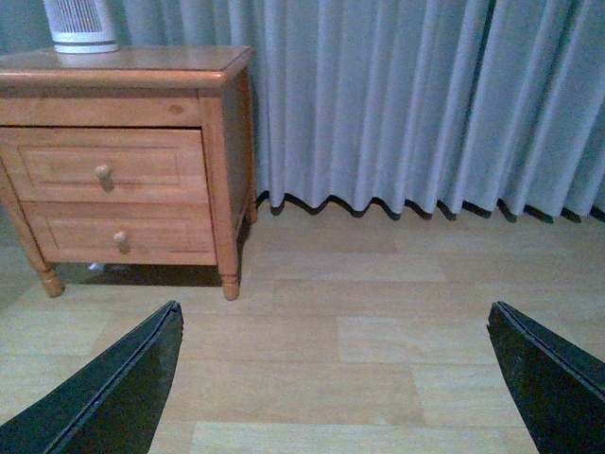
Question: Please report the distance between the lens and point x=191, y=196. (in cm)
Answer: 71.2 cm.

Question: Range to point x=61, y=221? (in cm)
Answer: 73.2 cm.

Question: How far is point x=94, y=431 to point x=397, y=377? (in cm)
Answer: 72.7 cm.

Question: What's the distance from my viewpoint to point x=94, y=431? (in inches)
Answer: 2.6 in.

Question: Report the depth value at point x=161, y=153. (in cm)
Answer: 67.5 cm.

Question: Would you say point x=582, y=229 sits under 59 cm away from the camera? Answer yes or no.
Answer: No.

